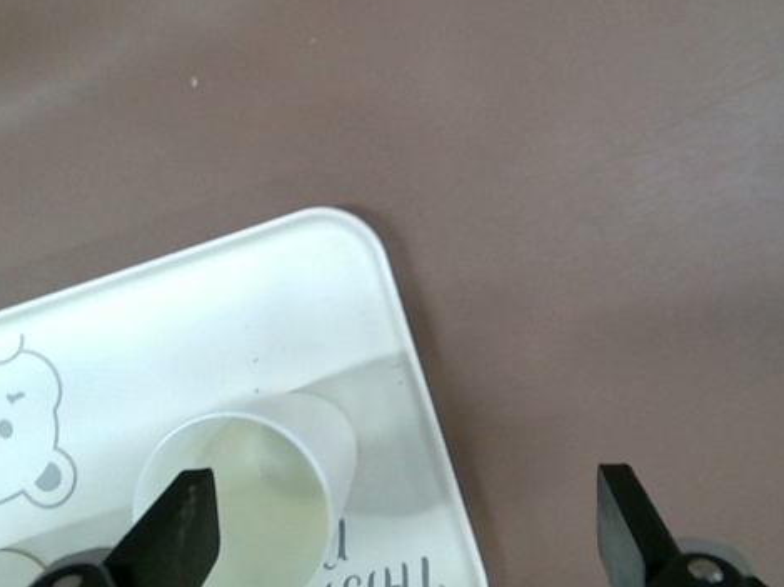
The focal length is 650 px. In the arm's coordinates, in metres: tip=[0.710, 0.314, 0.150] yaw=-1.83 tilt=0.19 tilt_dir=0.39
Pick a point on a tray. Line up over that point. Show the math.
Tray: at (47, 397)
Going straight down, the gripper lands at: (461, 376)
Error right in the image ≈ -0.213 m
Error up in the image ≈ -0.011 m
Image right, in the arm's axes = (cos(yaw), sin(yaw)) = (cos(-1.83), sin(-1.83)) = (-0.256, -0.967)
Image up, in the arm's axes = (-sin(yaw), cos(yaw)) = (0.967, -0.256)
Move = error right × image right + error up × image up = -0.213 × (-0.256, -0.967) + (-0.011) × (0.967, -0.256) = (0.044, 0.209) m
Target = tip + move = (0.710, 0.314) + (0.044, 0.209) = (0.754, 0.523) m
Distance to move = √(0.044² + 0.209²) = 0.214 m
Lined up to begin with (within 0.02 m)? 0.214 ≥ 0.02, so no
